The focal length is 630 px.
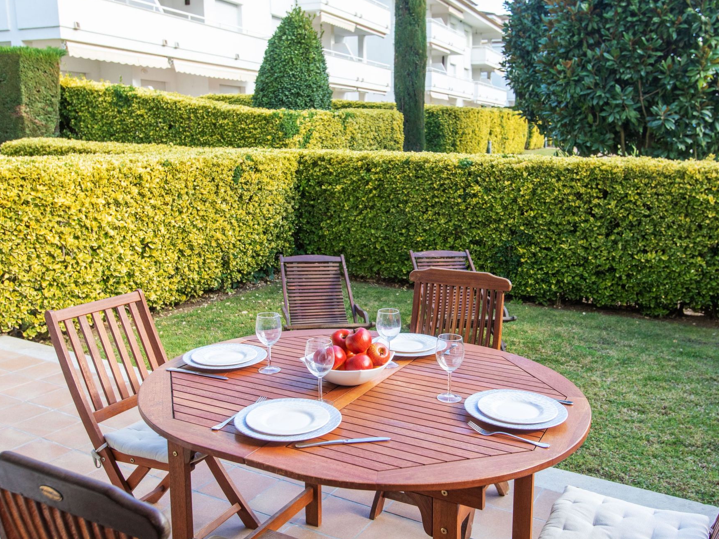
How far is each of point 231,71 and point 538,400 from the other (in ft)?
63.0

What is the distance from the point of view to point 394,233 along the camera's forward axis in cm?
847

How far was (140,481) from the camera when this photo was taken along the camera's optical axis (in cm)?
330

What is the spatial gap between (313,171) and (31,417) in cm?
538

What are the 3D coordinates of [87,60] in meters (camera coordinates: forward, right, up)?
(17.18, -7.32, 5.65)

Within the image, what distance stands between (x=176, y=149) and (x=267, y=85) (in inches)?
184

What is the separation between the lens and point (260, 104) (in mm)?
13399

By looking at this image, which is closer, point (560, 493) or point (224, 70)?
point (560, 493)

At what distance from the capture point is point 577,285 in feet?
24.5

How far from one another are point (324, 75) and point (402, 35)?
226 inches

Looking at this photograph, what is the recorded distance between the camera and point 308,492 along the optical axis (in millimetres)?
3043

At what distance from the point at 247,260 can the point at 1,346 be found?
323 centimetres

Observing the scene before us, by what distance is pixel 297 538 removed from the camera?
2735 millimetres

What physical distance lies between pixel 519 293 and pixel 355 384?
18.3 ft

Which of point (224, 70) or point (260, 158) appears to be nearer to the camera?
point (260, 158)

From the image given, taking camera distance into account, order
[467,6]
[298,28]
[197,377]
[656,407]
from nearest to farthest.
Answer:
[197,377] < [656,407] < [298,28] < [467,6]

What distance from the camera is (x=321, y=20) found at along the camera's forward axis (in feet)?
77.7

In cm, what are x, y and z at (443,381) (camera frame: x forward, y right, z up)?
(276, 37, -49)

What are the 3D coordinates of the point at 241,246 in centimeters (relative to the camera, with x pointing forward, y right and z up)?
(818, -152, 30)

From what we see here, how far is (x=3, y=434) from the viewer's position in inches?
161

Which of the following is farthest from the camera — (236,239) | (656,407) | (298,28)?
(298,28)

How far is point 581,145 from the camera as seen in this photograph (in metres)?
9.75

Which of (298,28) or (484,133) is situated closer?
(298,28)
